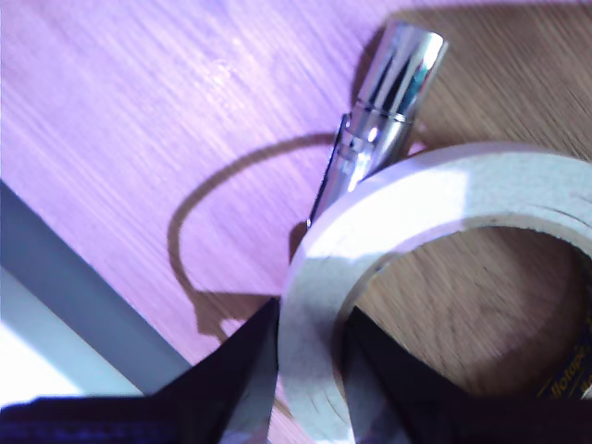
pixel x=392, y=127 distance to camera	114 mm
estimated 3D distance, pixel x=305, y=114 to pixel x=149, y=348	110 mm
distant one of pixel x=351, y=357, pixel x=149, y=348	pixel x=149, y=348
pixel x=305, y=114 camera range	130 mm
